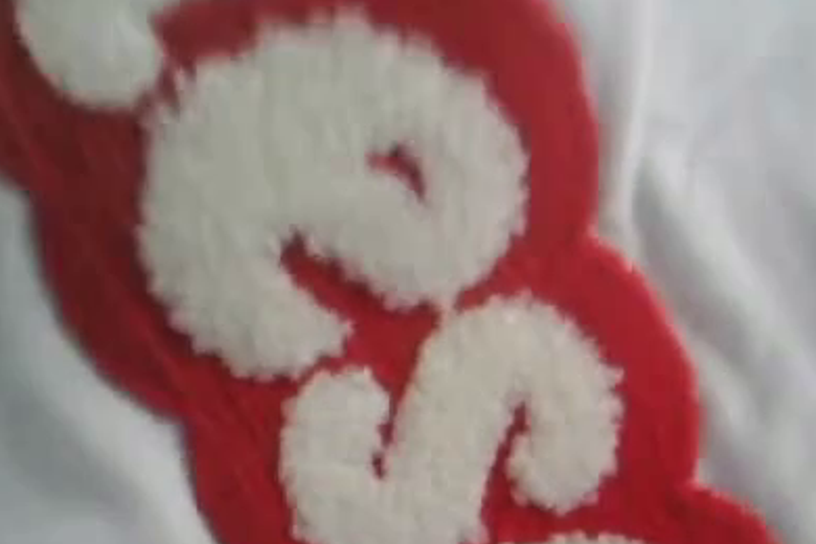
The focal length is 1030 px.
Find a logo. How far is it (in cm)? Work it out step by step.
Position in the image: (394, 342)
Opposite edges: (186, 440), (596, 200)
Span in the image = √((596 - 186)² + (440 - 200)²) = 475 px
Physical span ≈ 7.3 cm
Distance = focal length · physical span / span in the image = 1030 · 7.3 / 475 = 15.8 cm
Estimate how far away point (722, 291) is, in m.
0.163
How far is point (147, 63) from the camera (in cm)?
15.2
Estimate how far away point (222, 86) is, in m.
0.153
